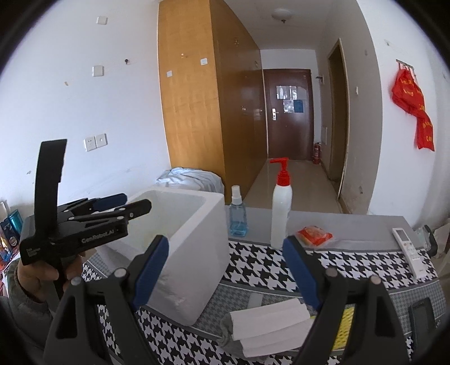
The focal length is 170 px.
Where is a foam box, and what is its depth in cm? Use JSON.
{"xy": [196, 252], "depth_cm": 20.0}
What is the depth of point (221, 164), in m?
1.419
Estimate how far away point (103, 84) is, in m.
0.777
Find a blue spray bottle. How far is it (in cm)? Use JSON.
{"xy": [237, 213], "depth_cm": 38.2}
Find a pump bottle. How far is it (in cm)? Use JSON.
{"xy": [281, 204], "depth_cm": 30.5}
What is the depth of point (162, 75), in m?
1.220
